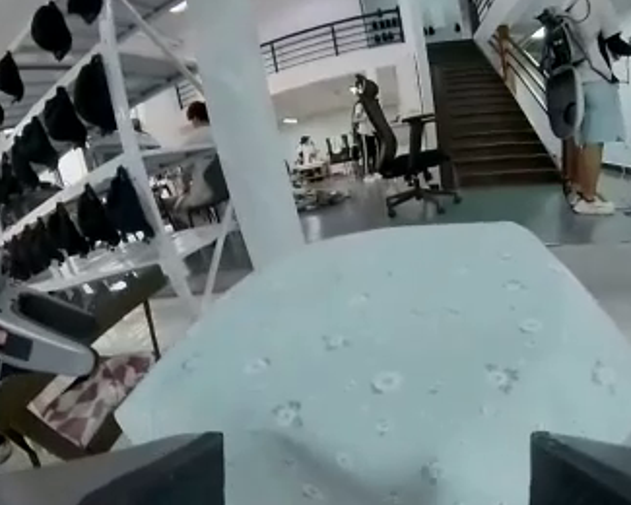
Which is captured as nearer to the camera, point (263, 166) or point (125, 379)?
point (125, 379)

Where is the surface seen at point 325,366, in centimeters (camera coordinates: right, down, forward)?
(0.7, 9.7, 24.1)

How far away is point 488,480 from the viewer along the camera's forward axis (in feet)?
0.39

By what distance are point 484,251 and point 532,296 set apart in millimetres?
147

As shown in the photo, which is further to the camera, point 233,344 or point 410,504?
point 233,344

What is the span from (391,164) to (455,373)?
87.82 inches

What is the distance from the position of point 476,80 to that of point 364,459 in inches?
209.88

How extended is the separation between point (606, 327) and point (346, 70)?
22.544ft

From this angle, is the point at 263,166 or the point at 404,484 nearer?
the point at 404,484

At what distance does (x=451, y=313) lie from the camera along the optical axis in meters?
0.26

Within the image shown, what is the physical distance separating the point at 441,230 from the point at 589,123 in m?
1.72

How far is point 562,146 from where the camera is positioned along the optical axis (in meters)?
2.36

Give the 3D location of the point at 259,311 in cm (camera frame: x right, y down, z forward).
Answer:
(-7.3, 7.4, 37.2)

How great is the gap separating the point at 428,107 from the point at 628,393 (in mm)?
3068

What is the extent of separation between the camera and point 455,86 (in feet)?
13.01

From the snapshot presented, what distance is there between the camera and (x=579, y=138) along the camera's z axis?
4.309 ft

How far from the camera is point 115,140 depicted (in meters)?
1.38

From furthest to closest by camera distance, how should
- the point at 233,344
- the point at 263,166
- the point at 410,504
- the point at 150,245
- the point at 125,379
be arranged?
1. the point at 263,166
2. the point at 150,245
3. the point at 125,379
4. the point at 233,344
5. the point at 410,504

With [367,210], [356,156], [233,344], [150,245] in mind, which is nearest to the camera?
[233,344]

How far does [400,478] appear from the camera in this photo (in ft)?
0.45

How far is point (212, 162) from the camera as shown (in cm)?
245.5

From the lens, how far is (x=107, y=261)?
3.690 feet

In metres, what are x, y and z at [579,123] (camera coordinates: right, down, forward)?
(1.485, -0.830, 1.258)
